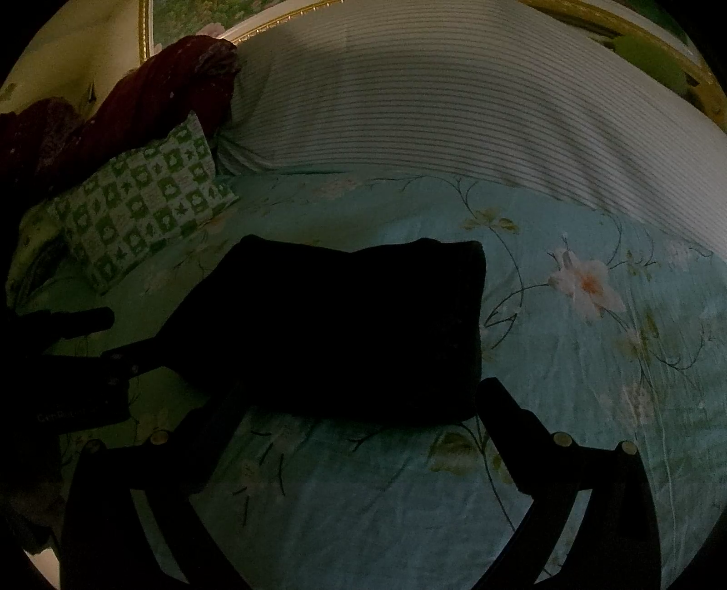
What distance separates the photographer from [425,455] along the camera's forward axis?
15.6cm

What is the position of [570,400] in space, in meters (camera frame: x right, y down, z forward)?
(0.161, 0.077, 0.163)

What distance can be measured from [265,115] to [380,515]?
1.976ft

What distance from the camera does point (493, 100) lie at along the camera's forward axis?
0.935 ft

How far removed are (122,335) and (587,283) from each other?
1.924ft

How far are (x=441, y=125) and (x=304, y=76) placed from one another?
25.0cm

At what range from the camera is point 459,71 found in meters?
0.277

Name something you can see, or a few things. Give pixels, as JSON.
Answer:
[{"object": "folded pants", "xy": [346, 326]}]

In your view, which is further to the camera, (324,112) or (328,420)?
(324,112)

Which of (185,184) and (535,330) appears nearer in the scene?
(535,330)

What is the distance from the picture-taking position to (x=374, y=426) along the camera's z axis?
174 millimetres

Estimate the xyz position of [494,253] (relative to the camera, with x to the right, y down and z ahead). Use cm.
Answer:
(14.5, -5.3, 28.3)

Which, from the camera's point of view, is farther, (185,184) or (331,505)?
(185,184)

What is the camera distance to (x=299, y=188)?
17.12 inches

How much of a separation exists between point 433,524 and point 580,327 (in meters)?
0.217

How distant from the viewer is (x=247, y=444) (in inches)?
6.54

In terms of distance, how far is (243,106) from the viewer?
0.426 meters

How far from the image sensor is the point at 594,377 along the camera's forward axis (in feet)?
0.562
